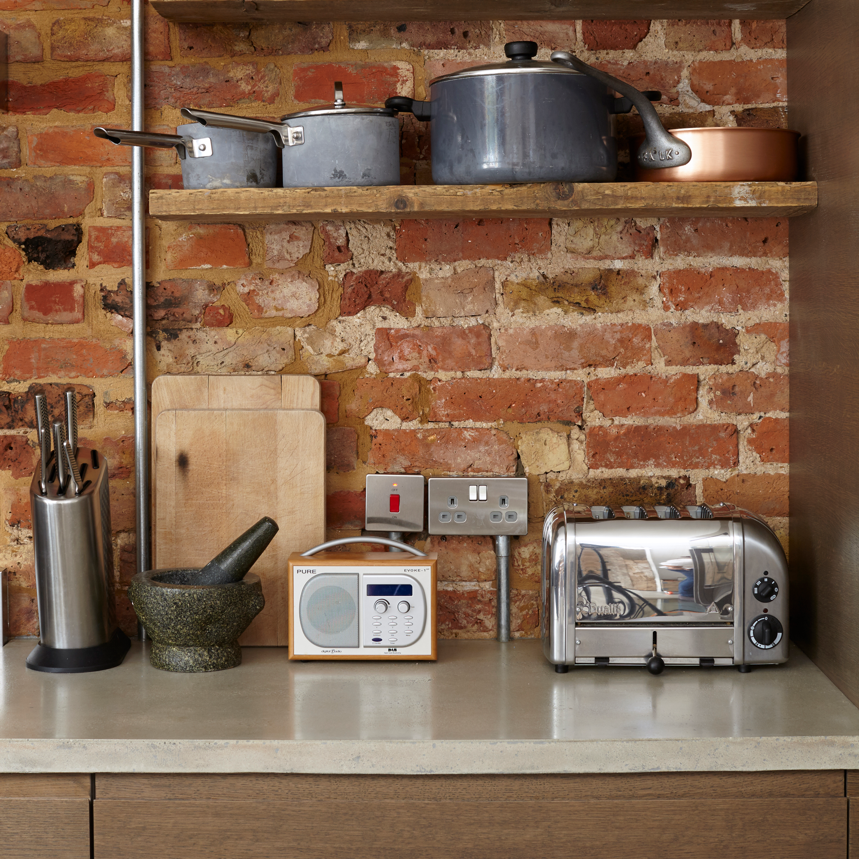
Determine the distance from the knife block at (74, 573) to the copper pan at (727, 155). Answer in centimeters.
106.8 cm.
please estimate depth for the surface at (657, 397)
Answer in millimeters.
2173 mm.
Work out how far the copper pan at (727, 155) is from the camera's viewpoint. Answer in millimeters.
1982 mm.
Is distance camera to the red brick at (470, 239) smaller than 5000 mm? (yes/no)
Yes.
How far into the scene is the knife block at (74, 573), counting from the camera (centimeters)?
202.1 cm.
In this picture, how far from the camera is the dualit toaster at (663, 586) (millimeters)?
1986 mm.
